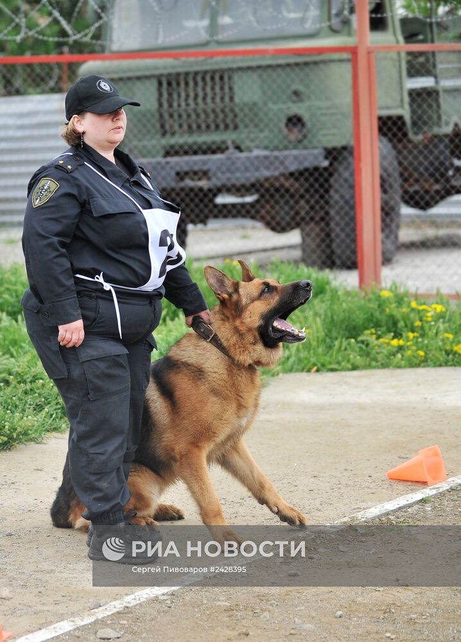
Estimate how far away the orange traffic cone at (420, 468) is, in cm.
935.9
